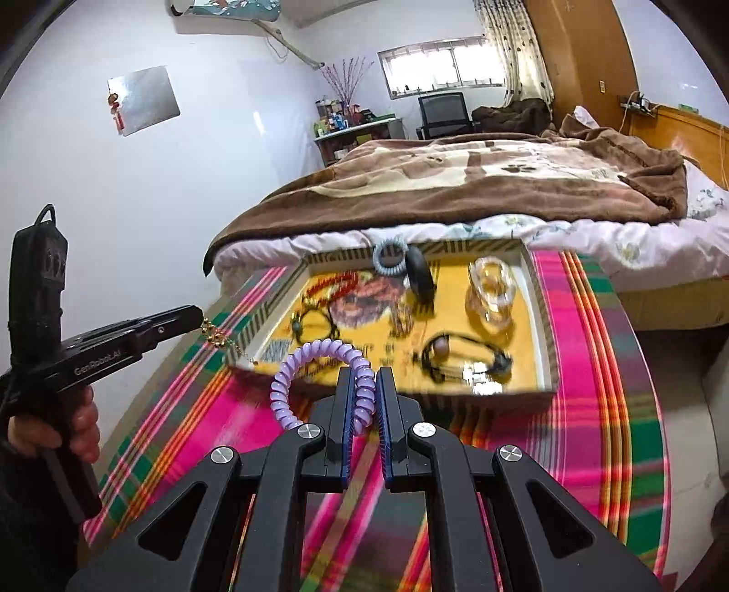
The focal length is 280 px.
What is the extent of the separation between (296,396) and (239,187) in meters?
1.713

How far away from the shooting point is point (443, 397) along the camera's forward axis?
0.191 metres

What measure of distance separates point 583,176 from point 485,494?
1.073 meters

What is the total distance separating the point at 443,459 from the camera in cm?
6.5

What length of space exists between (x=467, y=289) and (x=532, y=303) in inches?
3.17

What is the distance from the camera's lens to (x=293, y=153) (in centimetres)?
201.0

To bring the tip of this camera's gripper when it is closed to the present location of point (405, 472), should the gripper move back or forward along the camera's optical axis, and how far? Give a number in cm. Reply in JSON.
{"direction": "back", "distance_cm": 6.3}

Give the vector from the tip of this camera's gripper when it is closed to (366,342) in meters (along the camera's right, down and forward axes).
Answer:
(0.003, 0.002, 0.162)

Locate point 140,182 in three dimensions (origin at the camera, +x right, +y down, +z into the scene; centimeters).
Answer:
(-109.4, -60.6, 95.6)

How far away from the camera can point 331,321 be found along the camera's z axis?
0.328 m

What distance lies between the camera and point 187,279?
1.295 meters

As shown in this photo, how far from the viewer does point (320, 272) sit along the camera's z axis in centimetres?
44.4

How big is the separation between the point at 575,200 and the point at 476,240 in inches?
20.12

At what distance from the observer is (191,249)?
1.297 m

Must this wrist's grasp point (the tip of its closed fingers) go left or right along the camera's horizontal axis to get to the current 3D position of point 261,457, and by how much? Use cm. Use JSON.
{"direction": "left", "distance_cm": 3.0}

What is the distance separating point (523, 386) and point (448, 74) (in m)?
2.877

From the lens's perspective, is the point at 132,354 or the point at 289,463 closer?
the point at 289,463

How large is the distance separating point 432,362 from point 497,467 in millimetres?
187

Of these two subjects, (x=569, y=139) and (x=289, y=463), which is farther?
(x=569, y=139)

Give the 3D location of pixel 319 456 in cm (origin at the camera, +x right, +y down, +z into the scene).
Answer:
(-1.2, 4.3, 7.2)

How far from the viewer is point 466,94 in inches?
74.08

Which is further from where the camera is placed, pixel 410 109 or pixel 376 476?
pixel 410 109

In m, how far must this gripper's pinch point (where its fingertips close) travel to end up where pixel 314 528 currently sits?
0.134

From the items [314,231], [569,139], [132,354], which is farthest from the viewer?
[569,139]

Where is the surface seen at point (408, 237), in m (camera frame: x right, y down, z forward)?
(0.098, -0.145, 0.576)

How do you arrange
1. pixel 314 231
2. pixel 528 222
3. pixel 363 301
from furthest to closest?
pixel 314 231, pixel 528 222, pixel 363 301

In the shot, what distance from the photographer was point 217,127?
132.0 cm
